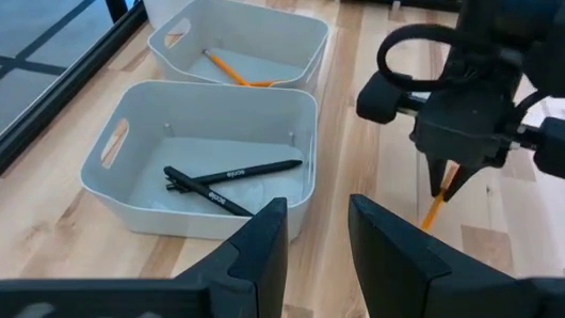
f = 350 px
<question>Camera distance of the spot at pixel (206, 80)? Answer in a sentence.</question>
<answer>Looking through the camera, the spot at pixel (206, 80) is about 39.1 cm away.</answer>
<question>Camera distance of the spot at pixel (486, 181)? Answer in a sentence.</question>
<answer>Looking through the camera, the spot at pixel (486, 181) is about 38.1 cm away.</answer>
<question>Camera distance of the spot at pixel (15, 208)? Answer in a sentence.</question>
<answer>Looking through the camera, the spot at pixel (15, 208) is about 35.1 cm away.</answer>
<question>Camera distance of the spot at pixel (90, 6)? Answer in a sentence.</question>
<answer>Looking through the camera, the spot at pixel (90, 6) is about 219.3 cm away.</answer>
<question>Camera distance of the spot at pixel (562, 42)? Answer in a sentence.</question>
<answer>Looking through the camera, the spot at pixel (562, 42) is about 17.0 cm away.</answer>
